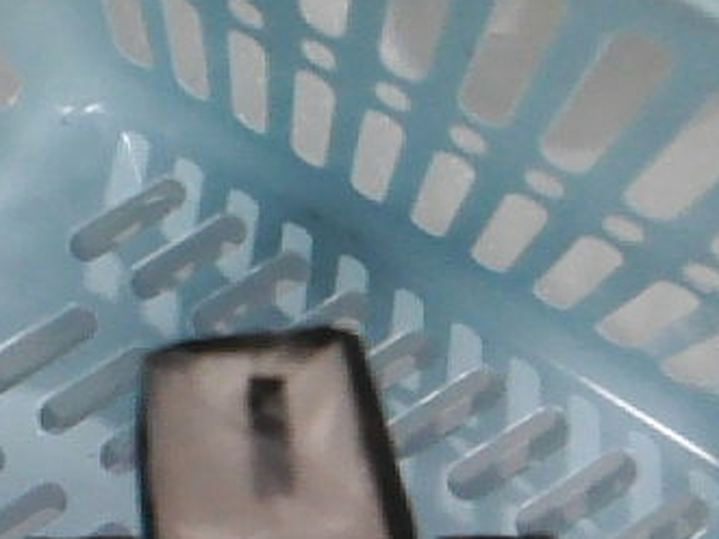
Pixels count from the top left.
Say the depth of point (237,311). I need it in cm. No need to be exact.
31 cm
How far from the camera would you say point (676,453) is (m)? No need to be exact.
0.31 m
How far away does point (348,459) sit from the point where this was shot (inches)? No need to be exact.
4 in
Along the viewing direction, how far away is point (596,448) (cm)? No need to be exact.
31 cm
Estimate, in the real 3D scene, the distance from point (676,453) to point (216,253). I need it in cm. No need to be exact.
14 cm
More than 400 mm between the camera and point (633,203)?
No
